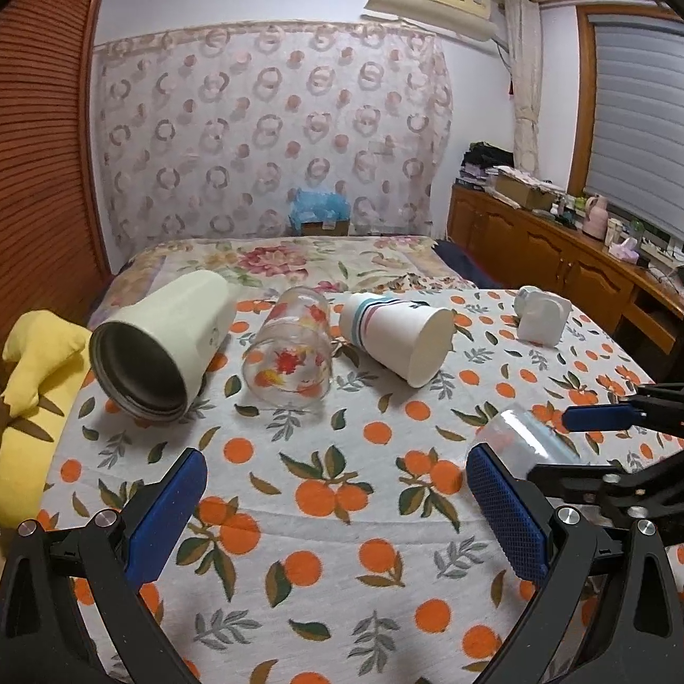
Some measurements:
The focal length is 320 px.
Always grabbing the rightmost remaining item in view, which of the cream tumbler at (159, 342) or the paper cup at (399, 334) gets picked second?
the cream tumbler
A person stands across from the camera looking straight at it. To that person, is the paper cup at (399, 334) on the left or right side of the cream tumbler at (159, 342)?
left
